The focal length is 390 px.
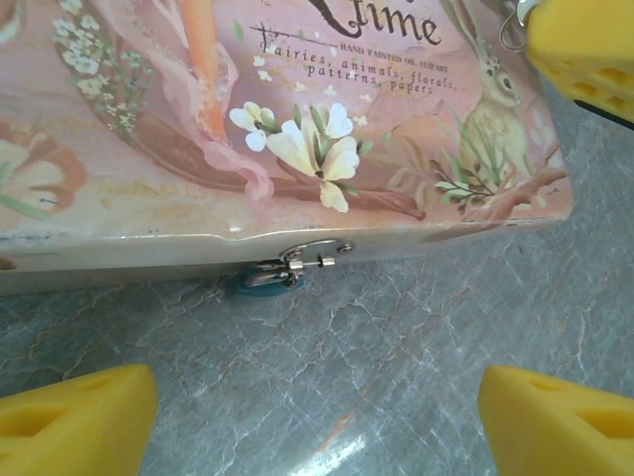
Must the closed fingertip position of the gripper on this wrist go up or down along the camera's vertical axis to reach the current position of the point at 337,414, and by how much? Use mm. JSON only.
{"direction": "down", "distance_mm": 46}

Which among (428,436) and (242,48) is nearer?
(242,48)

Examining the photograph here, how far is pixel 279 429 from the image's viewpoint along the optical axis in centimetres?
16.6

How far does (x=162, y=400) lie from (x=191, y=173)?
0.336 ft

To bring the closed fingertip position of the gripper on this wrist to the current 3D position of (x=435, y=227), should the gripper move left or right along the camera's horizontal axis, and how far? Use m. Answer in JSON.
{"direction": "right", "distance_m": 0.036}

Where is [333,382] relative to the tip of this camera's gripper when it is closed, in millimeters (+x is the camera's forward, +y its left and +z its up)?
(89, -9, -33)

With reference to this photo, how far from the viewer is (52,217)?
0.236ft

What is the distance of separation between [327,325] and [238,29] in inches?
5.24

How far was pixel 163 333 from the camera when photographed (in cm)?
15.3

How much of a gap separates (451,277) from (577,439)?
0.180 meters

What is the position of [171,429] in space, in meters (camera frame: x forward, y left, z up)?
(0.147, 0.053, -0.072)

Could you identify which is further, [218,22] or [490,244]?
[490,244]

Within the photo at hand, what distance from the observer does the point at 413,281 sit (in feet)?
0.724

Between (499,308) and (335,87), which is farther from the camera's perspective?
(499,308)

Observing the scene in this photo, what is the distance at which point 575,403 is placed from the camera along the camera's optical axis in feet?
0.233

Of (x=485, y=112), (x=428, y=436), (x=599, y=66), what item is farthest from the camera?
(x=428, y=436)

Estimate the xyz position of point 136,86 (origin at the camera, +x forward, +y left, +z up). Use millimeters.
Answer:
(85, 39, 33)

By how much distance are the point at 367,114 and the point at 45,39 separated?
0.260 feet

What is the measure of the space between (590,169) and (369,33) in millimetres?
329

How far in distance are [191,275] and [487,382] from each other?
114 millimetres

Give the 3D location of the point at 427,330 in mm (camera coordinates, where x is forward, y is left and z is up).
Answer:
(217, -64, -51)

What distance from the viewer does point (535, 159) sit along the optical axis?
0.152 metres

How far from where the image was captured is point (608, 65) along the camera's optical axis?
120 mm

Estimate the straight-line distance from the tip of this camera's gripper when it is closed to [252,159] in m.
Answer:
0.056

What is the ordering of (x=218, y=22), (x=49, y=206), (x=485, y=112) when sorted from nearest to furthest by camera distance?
(x=49, y=206)
(x=218, y=22)
(x=485, y=112)

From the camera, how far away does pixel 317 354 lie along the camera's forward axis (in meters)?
0.182

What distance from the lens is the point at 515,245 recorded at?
0.273 m
